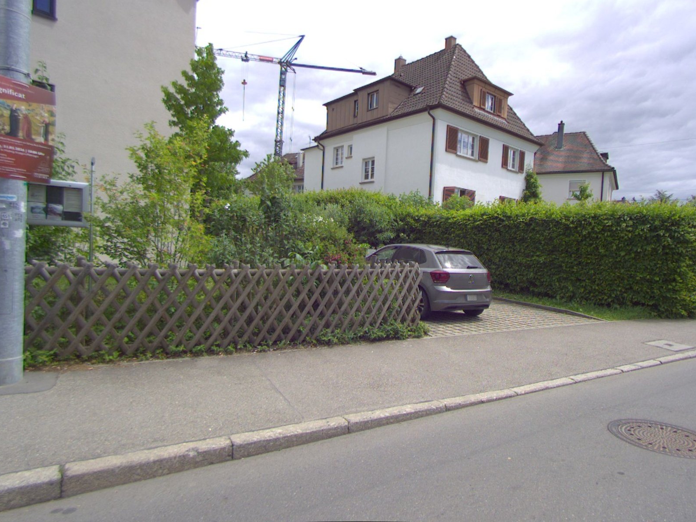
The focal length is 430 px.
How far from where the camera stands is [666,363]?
628cm

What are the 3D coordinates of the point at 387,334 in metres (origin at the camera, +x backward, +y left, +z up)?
(-6.64, -0.62, -1.10)

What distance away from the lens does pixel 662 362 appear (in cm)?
622

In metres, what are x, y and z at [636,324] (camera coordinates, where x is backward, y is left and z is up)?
(-8.76, -6.03, -1.28)

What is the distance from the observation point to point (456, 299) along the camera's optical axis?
8.11m

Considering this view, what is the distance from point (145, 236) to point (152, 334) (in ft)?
4.28

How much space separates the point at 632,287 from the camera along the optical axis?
1059 centimetres

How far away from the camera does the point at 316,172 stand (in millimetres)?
29071

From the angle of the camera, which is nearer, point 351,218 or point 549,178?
point 351,218

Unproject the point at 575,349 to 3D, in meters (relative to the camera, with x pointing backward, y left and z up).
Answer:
(-6.54, -3.53, -1.33)

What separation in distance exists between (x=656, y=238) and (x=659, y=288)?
1.21m

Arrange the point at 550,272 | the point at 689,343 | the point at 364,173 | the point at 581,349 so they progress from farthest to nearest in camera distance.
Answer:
the point at 364,173 → the point at 550,272 → the point at 689,343 → the point at 581,349

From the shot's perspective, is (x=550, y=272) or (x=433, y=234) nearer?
(x=550, y=272)

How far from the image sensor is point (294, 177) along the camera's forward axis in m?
47.7

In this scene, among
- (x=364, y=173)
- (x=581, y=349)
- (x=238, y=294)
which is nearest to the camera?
(x=238, y=294)

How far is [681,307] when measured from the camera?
35.5 ft

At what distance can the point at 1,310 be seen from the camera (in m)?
3.92

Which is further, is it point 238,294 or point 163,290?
point 238,294

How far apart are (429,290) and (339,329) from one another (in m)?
2.47

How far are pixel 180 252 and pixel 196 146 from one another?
145cm

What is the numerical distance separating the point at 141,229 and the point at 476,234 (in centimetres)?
1047

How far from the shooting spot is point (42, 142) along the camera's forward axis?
4116 mm

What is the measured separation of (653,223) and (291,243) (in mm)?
8997
